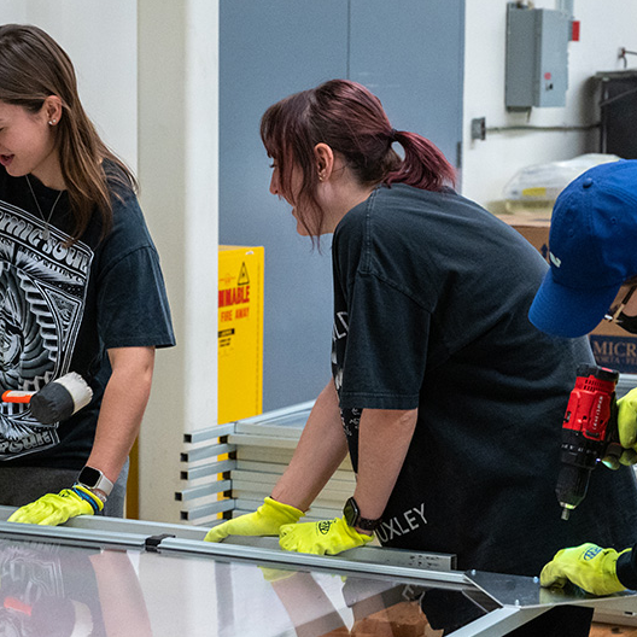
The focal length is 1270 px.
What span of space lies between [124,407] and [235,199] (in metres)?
2.97

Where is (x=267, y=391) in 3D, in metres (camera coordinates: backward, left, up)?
(-5.59, 0.23, -0.32)

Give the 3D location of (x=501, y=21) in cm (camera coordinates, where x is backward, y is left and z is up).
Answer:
(-719, -103, 168)

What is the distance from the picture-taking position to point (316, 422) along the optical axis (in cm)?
238

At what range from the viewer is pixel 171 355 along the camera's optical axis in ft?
15.4

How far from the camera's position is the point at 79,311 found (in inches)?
96.0

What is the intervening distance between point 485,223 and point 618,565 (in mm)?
593

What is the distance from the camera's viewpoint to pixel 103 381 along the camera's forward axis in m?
2.52

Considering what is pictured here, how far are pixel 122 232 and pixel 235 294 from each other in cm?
252

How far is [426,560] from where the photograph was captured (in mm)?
2085

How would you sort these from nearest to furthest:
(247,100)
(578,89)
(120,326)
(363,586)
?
(363,586), (120,326), (247,100), (578,89)

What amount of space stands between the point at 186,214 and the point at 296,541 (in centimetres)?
254

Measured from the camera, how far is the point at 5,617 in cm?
183

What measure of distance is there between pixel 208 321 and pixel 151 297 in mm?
2291

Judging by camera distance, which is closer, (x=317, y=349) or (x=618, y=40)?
(x=317, y=349)

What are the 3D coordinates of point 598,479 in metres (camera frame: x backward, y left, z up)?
(-2.12, -0.47, -0.27)

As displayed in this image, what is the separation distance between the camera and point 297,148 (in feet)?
6.93

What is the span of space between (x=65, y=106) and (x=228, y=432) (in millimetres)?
1626

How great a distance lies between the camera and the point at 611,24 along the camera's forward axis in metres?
8.38

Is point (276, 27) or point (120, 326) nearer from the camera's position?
point (120, 326)

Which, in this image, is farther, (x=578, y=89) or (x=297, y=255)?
(x=578, y=89)

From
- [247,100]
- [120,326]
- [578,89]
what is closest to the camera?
[120,326]

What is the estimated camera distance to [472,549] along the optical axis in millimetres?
2120
